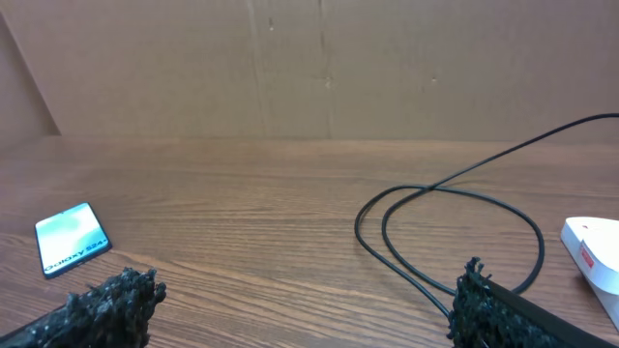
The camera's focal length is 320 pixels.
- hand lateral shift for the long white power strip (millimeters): right 240
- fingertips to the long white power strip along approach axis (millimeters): 149
